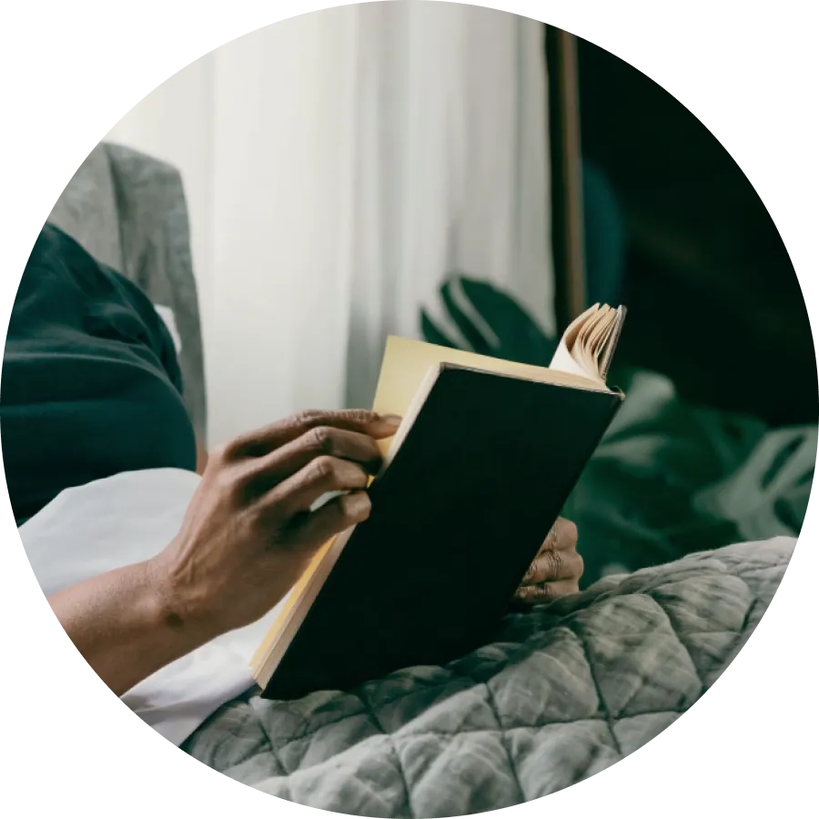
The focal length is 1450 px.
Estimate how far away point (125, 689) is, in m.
0.68
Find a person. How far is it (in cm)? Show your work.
Position in the image: (141, 419)
Endpoints: (5, 351), (537, 601)
Size in pixels = sqrt((537 - 5)**2 + (601 - 351)**2) = 588 px
Real size ~ 27.6 cm
Distance = focal length * real size / size in pixels = 1450 * 27.6 / 588 = 68.1 cm
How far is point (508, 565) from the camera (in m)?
0.70
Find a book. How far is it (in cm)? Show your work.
Position in the image: (445, 510)
Endpoints: (295, 698), (606, 305)
Size in pixels = sqrt((606 - 295)**2 + (698 - 305)**2) = 501 px
Real size ~ 23.1 cm
Distance = focal length * real size / size in pixels = 1450 * 23.1 / 501 = 66.9 cm
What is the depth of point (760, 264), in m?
0.71
